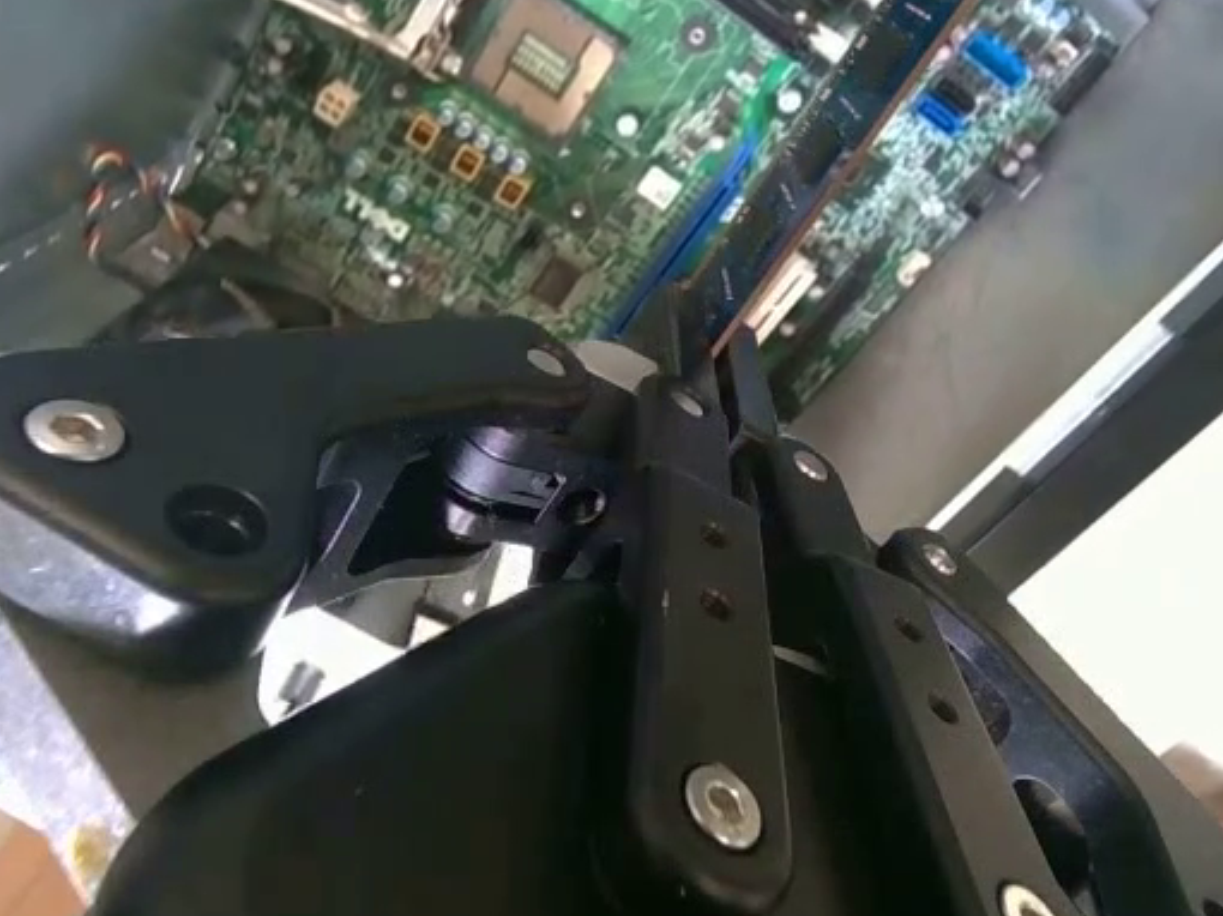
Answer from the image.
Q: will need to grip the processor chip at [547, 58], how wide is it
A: 3.9 centimetres
